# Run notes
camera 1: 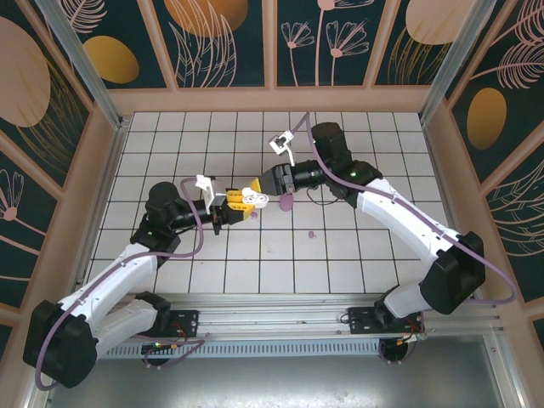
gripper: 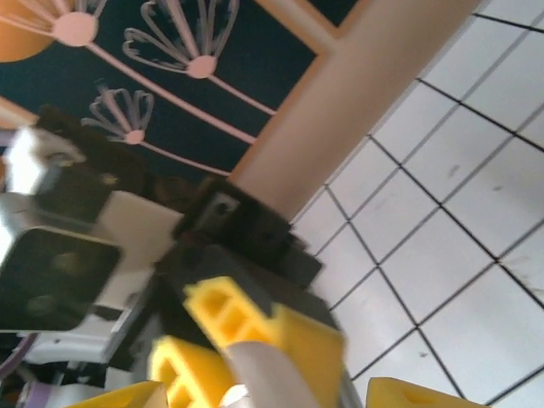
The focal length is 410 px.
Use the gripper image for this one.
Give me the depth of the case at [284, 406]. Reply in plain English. The depth of the case at [284, 406] is 3.7 inches.
